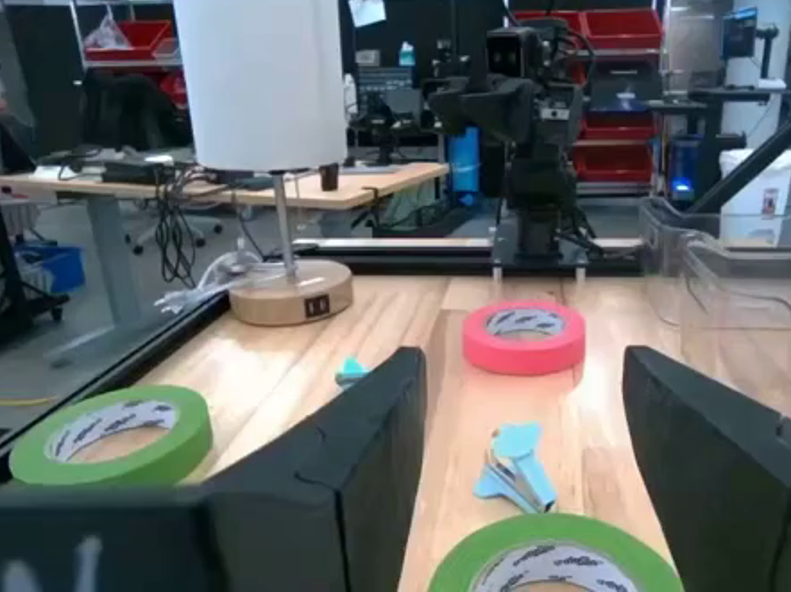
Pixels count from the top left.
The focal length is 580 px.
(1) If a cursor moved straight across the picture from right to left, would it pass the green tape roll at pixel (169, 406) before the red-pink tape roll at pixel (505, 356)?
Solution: No
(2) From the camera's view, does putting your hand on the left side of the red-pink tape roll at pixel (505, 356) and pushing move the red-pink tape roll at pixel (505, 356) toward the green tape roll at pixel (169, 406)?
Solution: No
